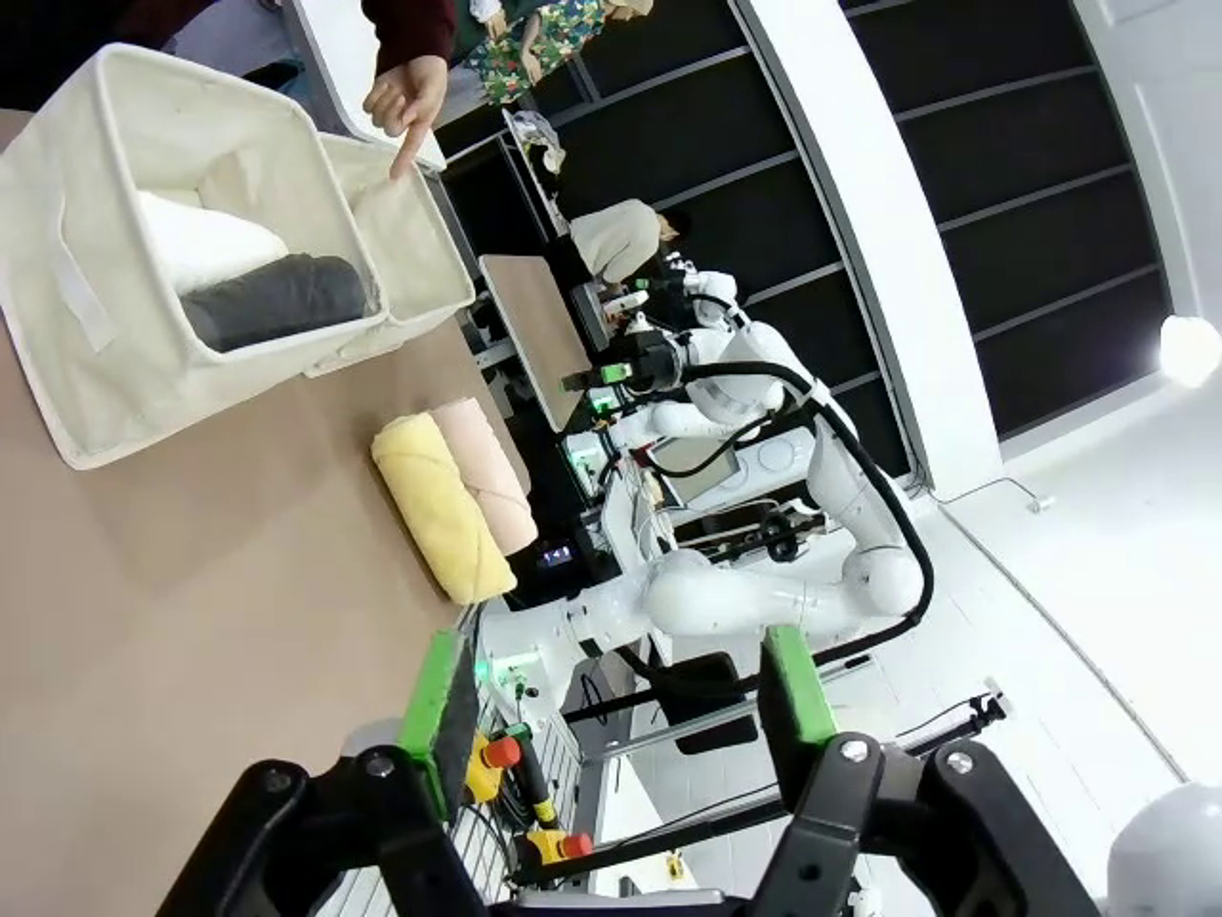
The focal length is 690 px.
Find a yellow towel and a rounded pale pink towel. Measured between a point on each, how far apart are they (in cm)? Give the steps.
Yellow towel: pixel (443, 516), depth ≈ 71.3 cm
Rounded pale pink towel: pixel (485, 469), depth ≈ 87.2 cm
Difference in the image plane ≈ 5.3 cm
Depth difference = 87.2 − 71.3 = 15.9 cm
Straight-line distance = √(difference in the image plane² + depth difference²) = √(5.3² + 15.9²) = 16.8 cm
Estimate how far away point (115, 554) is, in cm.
34.5
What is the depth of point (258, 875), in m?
0.08
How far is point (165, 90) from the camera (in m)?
0.35
